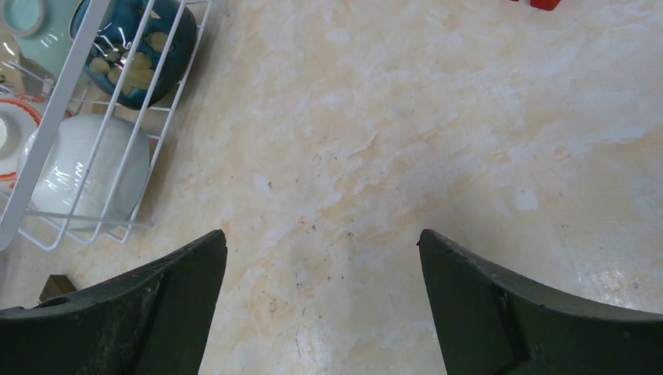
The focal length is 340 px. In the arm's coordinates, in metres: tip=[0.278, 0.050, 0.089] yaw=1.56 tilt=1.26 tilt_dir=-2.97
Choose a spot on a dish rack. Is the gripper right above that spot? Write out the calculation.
Dish rack: at (67, 94)
Where the gripper would land: (384, 258)
Error right in the picture ≈ -0.184 m
Error up in the picture ≈ 0.112 m
Picture right, in the arm's axes = (cos(yaw), sin(yaw)) = (cos(1.56), sin(1.56)) = (0.011, 1.000)
Picture up, in the arm's axes = (-sin(yaw), cos(yaw)) = (-1.000, 0.011)
Move = error right × picture right + error up × picture up = -0.184 × (0.011, 1.000) + 0.112 × (-1.000, 0.011) = (-0.114, -0.183) m
New position = tip + move = (0.278, 0.050) + (-0.114, -0.183) = (0.164, -0.133) m
Length of the move = √((-0.114)² + (-0.183)²) = 0.216 m
Lined up (within 0.02 m)? 0.216 ≥ 0.02, so no
